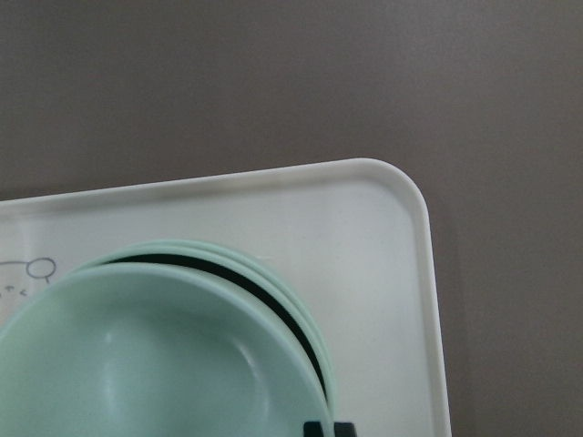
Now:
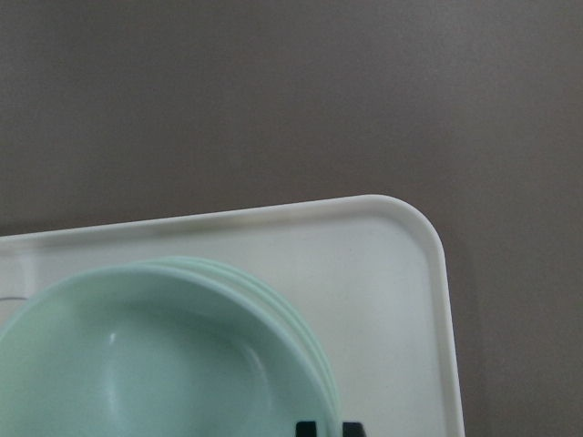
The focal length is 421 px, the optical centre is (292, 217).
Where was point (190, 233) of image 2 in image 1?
[186, 197]
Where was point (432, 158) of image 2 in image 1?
[417, 125]
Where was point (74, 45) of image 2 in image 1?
[72, 15]
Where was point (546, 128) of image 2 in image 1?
[525, 96]
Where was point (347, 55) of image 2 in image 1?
[338, 26]
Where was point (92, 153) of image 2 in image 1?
[90, 120]
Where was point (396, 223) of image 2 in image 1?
[383, 186]
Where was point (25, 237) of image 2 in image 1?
[25, 201]
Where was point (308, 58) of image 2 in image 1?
[300, 28]
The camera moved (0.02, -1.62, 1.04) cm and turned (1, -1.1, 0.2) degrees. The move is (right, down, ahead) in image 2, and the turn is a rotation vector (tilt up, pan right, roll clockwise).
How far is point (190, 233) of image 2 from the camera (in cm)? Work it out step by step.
In image 1: (186, 197)
Lens distortion: small
Corrected for the turn = (186, 197) rotated by (-1, 1.1, -0.2) degrees = (195, 205)
Disparity in y = 205 − 233 = -28 px
Pixels from centre = 205 − 217 = -12 px
Depth = (focal length × move down − pixels from centre × move ahead) / disparity = (421 × (-1.62) − (-12) × 1.04) / (-28) = (-682.02 − (-12.48)) / (-28) = -669.54 / (-28) = 23.9 cm
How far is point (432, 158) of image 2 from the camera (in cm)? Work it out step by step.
In image 1: (417, 125)
Lens distortion: small
Corrected for the turn = (417, 125) rotated by (-1, 1.1, -0.2) degrees = (425, 132)
Disparity in y = 132 − 158 = -26 px
Pixels from centre = 132 − 217 = -85 px
Depth = (focal length × move down − pixels from centre × move ahead) / disparity = (421 × (-1.62) − (-85) × 1.04) / (-26) = (-682.02 − (-88.4)) / (-26) = -593.62 / (-26) = 22.8 cm
